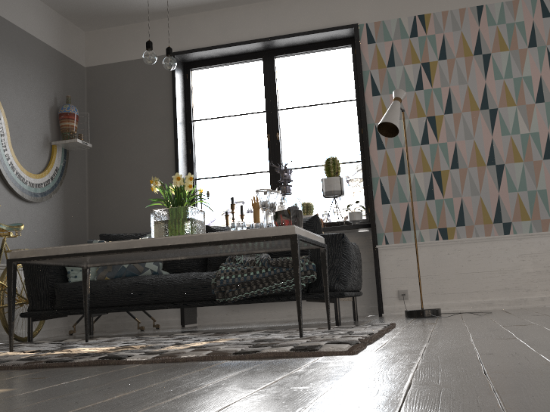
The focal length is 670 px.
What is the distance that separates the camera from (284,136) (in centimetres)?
3863

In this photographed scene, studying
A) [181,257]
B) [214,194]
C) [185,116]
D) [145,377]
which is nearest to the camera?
[145,377]

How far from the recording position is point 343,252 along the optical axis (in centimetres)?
423

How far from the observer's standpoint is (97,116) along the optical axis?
21.7ft

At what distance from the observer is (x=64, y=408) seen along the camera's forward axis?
4.45 feet

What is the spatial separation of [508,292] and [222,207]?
34.0 metres

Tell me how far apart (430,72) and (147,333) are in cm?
325

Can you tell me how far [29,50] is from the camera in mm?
5811

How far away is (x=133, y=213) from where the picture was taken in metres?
6.40

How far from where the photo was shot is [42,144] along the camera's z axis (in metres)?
5.89

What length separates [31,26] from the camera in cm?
587

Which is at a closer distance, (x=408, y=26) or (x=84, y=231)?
(x=408, y=26)

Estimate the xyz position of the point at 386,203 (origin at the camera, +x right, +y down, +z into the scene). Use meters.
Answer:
(0.97, -0.02, 5.81)

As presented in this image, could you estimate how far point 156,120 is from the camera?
646cm

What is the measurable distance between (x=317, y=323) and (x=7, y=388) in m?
3.19

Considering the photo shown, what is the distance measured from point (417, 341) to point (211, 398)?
1.38m

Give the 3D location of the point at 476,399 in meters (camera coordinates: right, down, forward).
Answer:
(0.34, 0.33, 1.15)

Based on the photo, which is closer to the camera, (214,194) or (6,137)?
(6,137)

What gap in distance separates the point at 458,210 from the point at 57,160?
356 centimetres

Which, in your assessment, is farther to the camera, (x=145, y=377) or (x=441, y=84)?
(x=441, y=84)

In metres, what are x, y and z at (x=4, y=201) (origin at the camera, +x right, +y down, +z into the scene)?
(-2.13, -0.04, 5.32)

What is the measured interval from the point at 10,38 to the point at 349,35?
9.80 feet

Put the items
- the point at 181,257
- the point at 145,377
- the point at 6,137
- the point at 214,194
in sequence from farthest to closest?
the point at 214,194 > the point at 6,137 > the point at 181,257 > the point at 145,377
